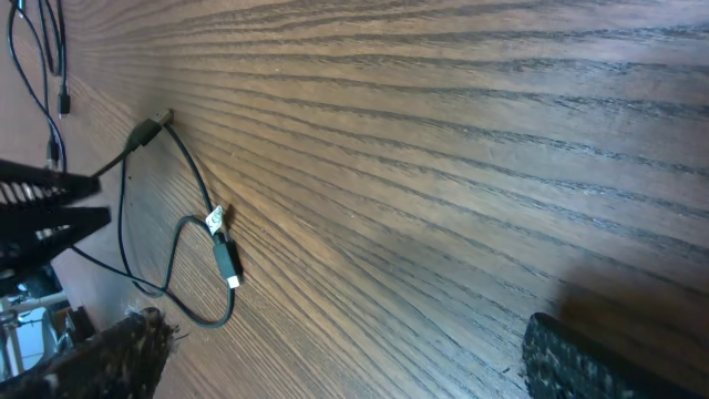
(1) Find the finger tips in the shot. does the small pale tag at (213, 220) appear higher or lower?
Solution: higher
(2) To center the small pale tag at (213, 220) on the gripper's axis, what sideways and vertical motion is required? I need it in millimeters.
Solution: 83 millimeters left, 30 millimeters down
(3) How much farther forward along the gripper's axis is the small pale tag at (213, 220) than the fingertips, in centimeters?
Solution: 11.7 centimeters
